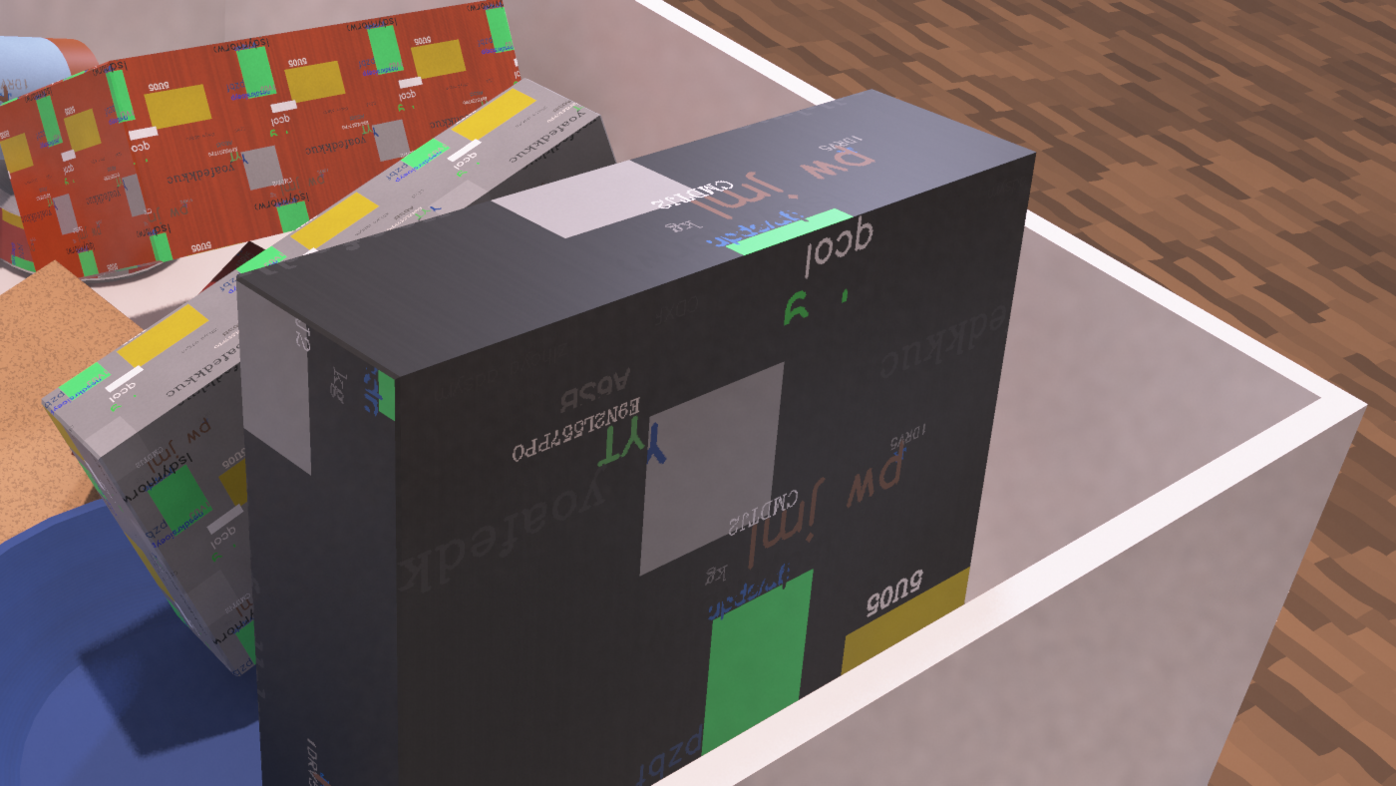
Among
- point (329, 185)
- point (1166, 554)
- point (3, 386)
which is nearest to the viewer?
point (1166, 554)

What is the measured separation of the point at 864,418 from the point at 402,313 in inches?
5.80

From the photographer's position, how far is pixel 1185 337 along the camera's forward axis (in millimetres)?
597

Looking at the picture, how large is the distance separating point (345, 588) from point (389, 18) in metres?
0.333

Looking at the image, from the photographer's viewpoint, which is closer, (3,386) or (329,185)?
(3,386)

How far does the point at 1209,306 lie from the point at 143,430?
2105mm

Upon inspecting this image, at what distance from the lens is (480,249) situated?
440 mm

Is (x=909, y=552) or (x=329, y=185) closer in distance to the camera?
(x=909, y=552)

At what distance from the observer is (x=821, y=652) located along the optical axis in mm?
539

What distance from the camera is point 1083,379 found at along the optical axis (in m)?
0.630

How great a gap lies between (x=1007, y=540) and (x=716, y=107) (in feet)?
0.627

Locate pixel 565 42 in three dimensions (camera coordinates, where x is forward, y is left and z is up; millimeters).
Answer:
(768, 52, 139)

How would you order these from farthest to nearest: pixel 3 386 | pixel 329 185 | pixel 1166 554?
pixel 329 185 > pixel 3 386 > pixel 1166 554

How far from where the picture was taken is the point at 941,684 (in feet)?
1.483

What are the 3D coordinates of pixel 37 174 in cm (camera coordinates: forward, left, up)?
(68.7, 23.4, 7.7)

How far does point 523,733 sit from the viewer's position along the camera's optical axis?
458mm

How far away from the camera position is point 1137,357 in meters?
0.612

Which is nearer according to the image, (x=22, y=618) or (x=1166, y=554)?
(x=1166, y=554)

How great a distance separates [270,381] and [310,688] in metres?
0.077

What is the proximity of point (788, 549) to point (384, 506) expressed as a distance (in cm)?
13.8

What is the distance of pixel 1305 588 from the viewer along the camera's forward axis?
1.978 meters

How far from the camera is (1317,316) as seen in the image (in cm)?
246.0

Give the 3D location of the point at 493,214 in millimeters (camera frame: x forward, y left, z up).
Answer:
(457, 48, 42)
